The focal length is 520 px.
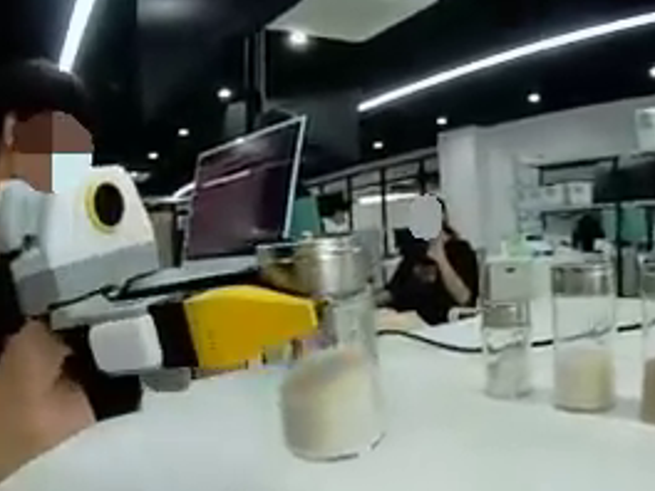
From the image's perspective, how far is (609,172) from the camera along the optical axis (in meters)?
3.596

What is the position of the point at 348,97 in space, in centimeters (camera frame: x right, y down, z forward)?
(7.4, -65.7, 227.2)

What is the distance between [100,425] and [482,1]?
4168 millimetres

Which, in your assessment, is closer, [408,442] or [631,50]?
[408,442]

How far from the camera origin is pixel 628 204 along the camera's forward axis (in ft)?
11.244

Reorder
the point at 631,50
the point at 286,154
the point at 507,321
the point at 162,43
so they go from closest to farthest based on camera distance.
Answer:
1. the point at 507,321
2. the point at 286,154
3. the point at 162,43
4. the point at 631,50

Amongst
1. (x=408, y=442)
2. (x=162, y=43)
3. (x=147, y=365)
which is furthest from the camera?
(x=162, y=43)

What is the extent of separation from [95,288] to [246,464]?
7.43 inches

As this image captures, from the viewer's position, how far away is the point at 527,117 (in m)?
5.458

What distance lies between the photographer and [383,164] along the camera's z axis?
597.9 centimetres

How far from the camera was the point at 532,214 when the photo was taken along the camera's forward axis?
5405 millimetres

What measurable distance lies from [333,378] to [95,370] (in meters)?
0.138

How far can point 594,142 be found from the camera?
5021 mm

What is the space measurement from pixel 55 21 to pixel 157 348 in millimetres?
4140

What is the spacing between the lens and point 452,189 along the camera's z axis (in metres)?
5.679

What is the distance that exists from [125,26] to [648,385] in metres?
4.203

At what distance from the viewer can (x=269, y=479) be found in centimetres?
32.6

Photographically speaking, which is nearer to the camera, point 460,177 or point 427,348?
point 427,348

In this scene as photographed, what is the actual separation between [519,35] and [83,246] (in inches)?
191.35

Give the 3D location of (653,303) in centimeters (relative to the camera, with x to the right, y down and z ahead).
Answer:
(23.4, 3.8, 32.3)

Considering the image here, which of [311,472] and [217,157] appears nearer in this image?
[311,472]

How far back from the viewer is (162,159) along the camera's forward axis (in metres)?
6.097

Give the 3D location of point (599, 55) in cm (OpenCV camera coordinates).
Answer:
(269.2, -208.3, 467.5)
